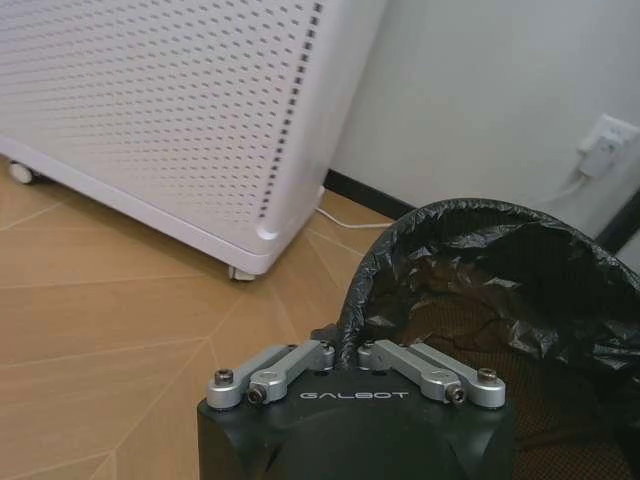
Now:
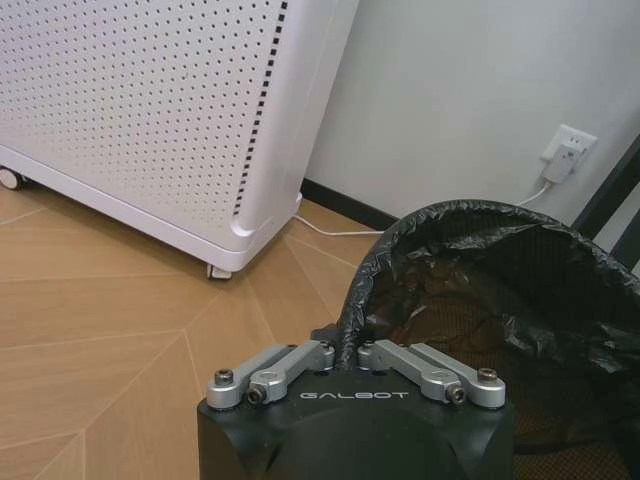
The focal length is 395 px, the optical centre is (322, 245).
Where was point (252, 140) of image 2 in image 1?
[281, 140]
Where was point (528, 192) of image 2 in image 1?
[560, 187]
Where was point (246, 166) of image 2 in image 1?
[274, 168]
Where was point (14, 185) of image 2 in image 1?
[28, 180]
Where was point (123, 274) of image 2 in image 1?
[144, 277]
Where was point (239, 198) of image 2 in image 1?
[265, 201]
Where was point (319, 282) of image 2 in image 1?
[343, 281]
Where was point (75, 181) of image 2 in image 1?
[92, 179]
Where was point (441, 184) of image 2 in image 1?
[468, 176]
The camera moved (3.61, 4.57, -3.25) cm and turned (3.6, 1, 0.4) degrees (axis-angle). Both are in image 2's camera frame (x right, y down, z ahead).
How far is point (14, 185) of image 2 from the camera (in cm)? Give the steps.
Match in image 1: (28, 180)
Lens distortion: small
Without the rotation = (28, 180) rotated by (-3.6, -1, -0.4) degrees = (19, 207)
Disparity in y = 207 - 185 = 22 px
Pixels from centre = 207 - 245 = -38 px
Depth = (focal length * move down - pixels from centre * move ahead) / disparity = (395 * 4.57 - (-38) * (-3.25)) / 22 = (1805.15 - 123.5) / 22 = 1681.65 / 22 = 76.4 cm
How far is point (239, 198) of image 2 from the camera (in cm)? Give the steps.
Match in image 1: (265, 201)
Lens distortion: small
Without the rotation = (265, 201) rotated by (-3.6, -1, -0.4) degrees = (258, 226)
Disparity in y = 226 - 198 = 28 px
Pixels from centre = 226 - 245 = -19 px
Depth = (focal length * move down - pixels from centre * move ahead) / disparity = (395 * 4.57 - (-19) * (-3.25)) / 28 = (1805.15 - 61.75) / 28 = 1743.4 / 28 = 62.3 cm
